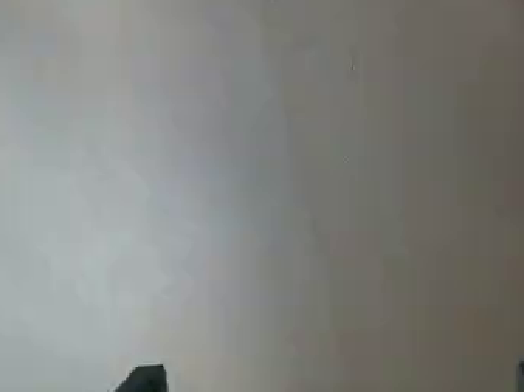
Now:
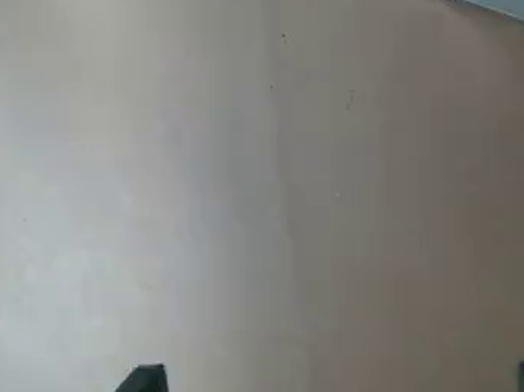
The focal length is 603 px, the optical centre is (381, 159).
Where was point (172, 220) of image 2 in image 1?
[185, 200]
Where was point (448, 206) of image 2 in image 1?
[465, 163]
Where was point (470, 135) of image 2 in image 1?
[483, 87]
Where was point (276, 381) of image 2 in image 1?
[307, 350]
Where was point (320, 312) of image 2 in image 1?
[343, 279]
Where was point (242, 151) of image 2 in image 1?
[247, 124]
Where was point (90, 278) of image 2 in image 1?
[112, 263]
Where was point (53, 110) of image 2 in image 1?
[52, 100]
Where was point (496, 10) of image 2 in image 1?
out of view
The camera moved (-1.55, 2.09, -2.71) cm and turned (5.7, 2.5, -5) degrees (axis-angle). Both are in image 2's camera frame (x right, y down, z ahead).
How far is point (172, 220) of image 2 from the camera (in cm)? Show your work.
Match in image 1: (185, 200)
Lens distortion: small
Without the rotation = (185, 200) rotated by (-5.7, -2.5, 5) degrees = (148, 243)
Disparity in x = 148 - 172 = -24 px
Pixels from centre = 148 - 381 = -233 px
Depth = (focal length * move right - pixels from centre * move ahead) / disparity = (603 * (-1.55) - (-233) * (-2.71)) / (-24) = (-934.65 - 631.43) / (-24) = -1566.08 / (-24) = 65.3 cm
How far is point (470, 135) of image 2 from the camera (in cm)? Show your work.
Match in image 1: (483, 87)
Lens distortion: small
Without the rotation = (483, 87) rotated by (-5.7, -2.5, 5) degrees = (459, 155)
Disparity in y = 155 - 135 = 20 px
Pixels from centre = 155 - 159 = -4 px
Depth = (focal length * move down - pixels from centre * move ahead) / disparity = (603 * 2.09 - (-4) * (-2.71)) / 20 = (1260.27 - 10.84) / 20 = 1249.43 / 20 = 62.5 cm
